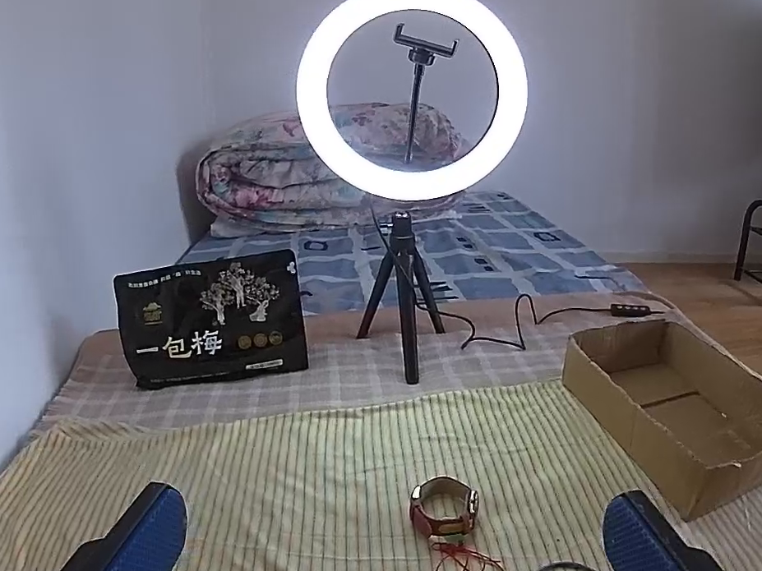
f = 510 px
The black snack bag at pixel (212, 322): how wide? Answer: about 0.148 metres
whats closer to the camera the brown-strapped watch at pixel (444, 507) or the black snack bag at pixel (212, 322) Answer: the brown-strapped watch
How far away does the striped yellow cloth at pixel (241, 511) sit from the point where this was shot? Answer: about 0.414 metres
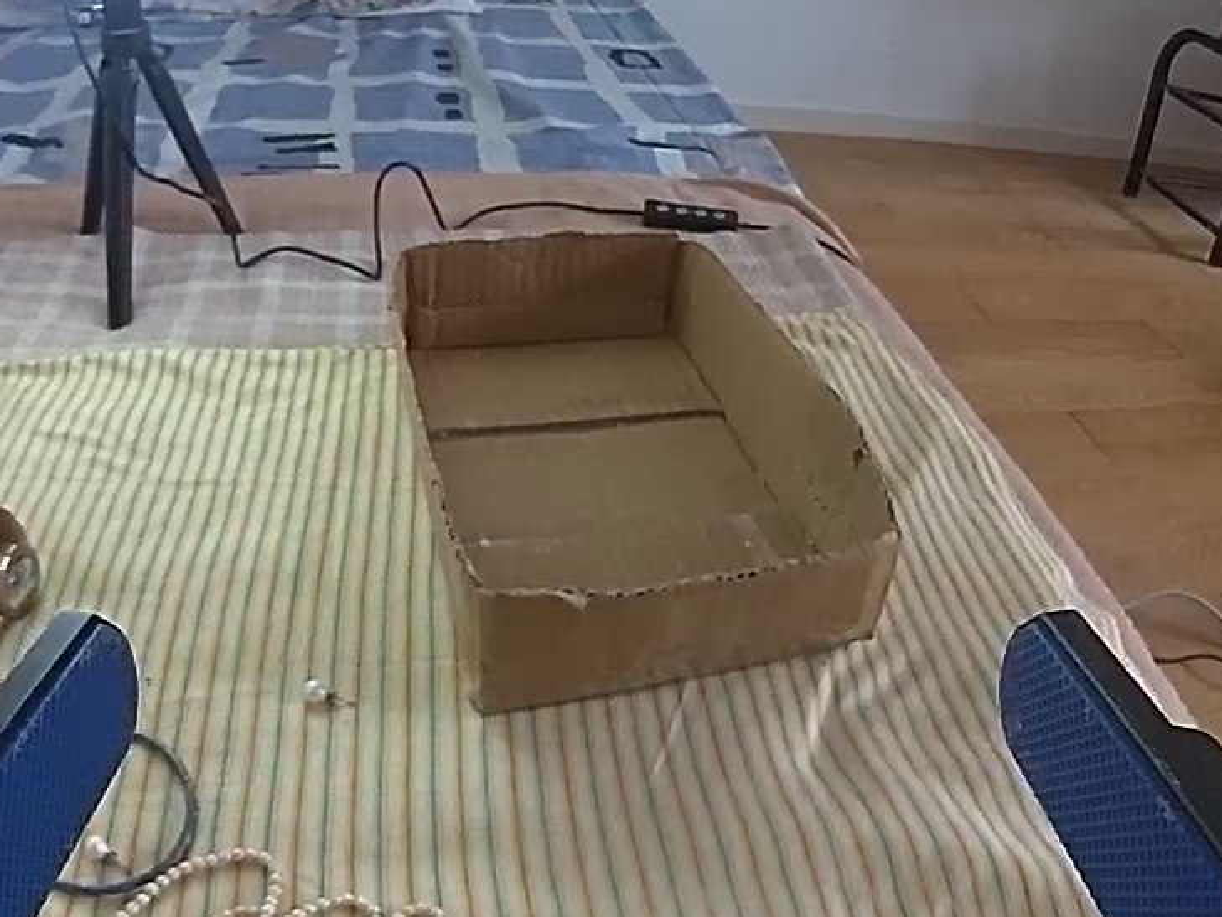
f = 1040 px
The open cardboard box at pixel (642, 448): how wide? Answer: about 0.186 metres
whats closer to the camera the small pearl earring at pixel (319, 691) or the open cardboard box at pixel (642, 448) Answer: the small pearl earring
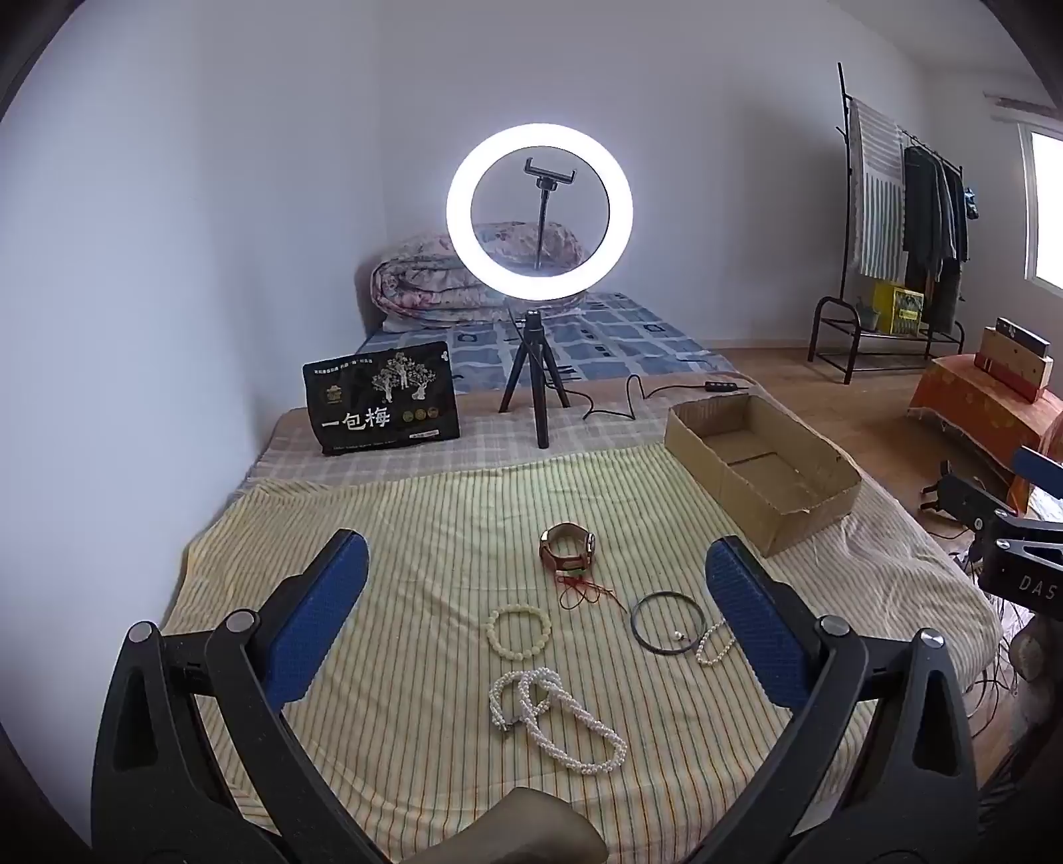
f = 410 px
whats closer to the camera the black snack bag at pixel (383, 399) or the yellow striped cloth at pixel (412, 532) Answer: the yellow striped cloth
